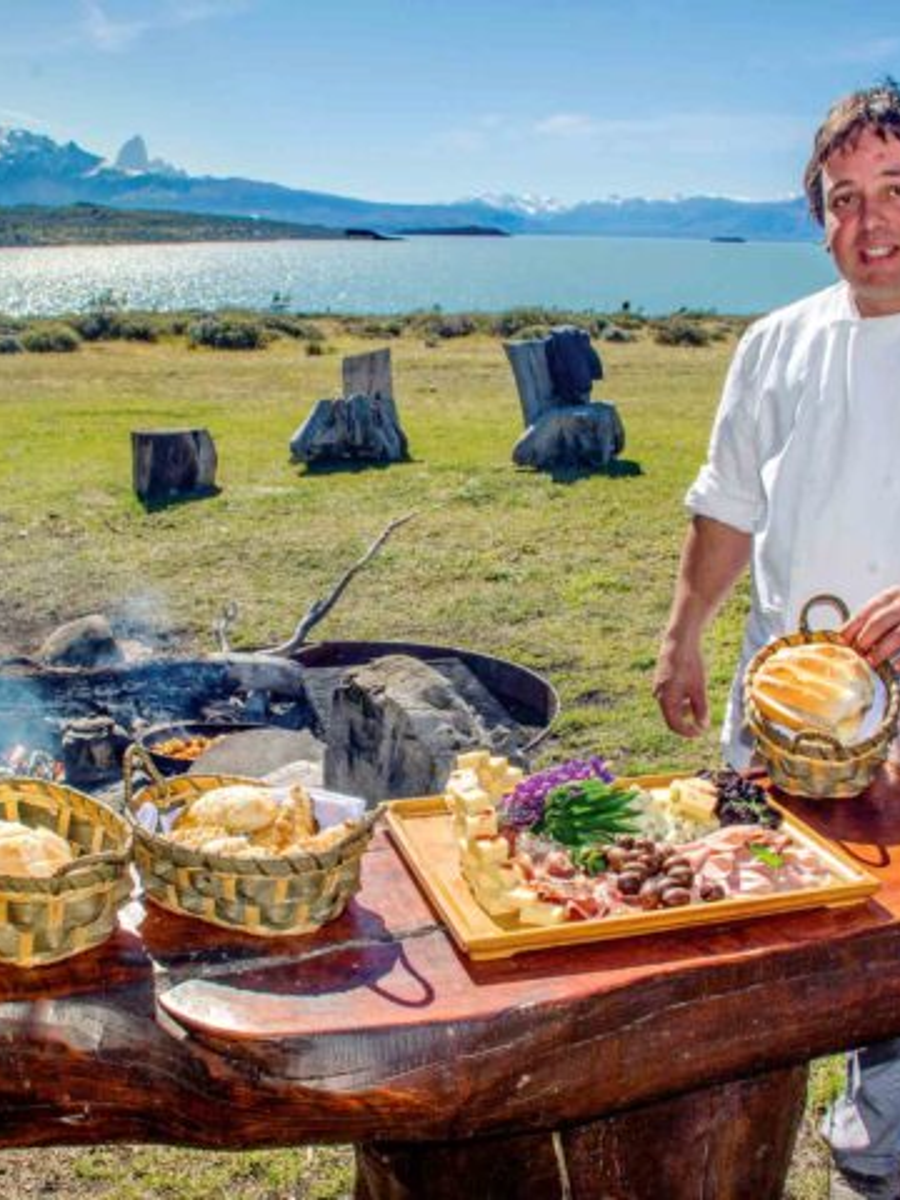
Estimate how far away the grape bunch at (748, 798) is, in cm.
263.5
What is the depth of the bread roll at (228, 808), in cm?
235.9
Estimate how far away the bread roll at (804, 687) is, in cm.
270.1
